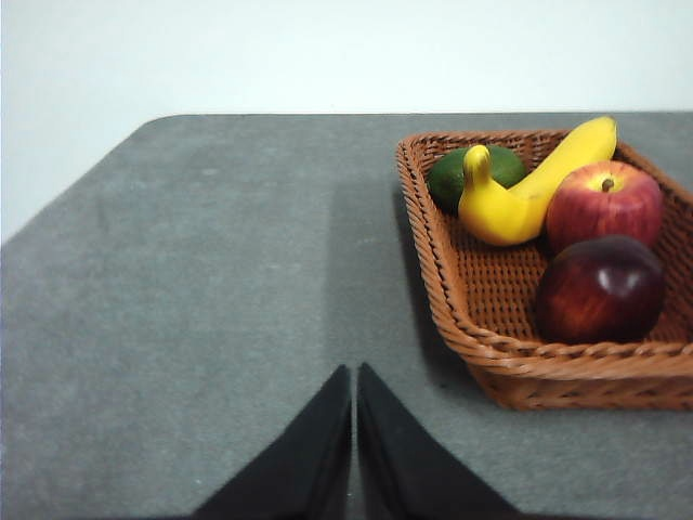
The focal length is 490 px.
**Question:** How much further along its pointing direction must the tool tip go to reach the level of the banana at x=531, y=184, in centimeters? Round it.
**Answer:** 26 cm.

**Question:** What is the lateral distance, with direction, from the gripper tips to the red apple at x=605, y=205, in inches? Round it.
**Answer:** Right: 6 in.

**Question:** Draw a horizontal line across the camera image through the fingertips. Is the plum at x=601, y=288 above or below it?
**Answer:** Above.

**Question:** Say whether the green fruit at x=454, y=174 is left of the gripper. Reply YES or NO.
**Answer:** NO.

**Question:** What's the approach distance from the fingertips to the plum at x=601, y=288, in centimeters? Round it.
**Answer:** 12 cm.

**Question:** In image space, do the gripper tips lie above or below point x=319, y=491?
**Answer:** Above.

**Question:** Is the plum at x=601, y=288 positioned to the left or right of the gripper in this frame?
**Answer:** Right.

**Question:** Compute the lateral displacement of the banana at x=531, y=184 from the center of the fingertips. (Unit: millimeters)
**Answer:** Right: 131 mm.

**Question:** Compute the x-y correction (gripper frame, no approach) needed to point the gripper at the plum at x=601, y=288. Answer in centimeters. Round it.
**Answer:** Right: 12 cm and down: 3 cm.

